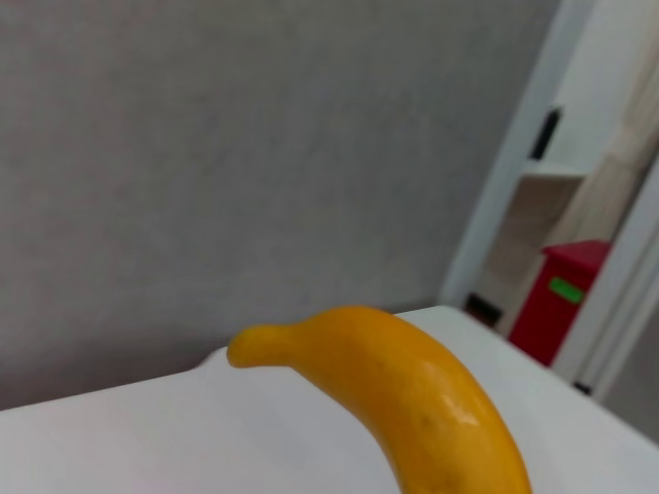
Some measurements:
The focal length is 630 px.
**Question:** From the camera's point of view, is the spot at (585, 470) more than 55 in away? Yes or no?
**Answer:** No.

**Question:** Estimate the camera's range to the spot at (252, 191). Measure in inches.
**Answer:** 22.6

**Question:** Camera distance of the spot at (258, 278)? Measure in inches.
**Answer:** 25.1

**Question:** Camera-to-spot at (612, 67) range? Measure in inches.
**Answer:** 100.4

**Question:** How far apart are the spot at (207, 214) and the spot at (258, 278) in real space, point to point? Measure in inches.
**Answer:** 4.4

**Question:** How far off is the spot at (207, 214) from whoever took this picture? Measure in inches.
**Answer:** 21.7

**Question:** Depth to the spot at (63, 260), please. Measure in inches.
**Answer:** 18.9

